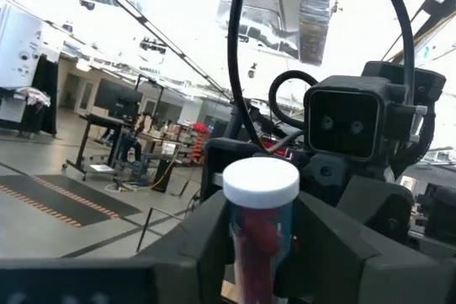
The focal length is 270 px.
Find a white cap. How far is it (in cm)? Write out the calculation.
Location: (261, 178)
Endpoints: (223, 182), (298, 182)
Size in the image = 298 - 223 = 75 px
Real size ≈ 2.5 cm
Depth = focal length · real size / size in the image = 270 · 2.5 / 75 = 9.0 cm
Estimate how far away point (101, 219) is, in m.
2.837
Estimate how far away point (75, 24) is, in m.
5.217
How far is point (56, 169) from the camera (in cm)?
382.1
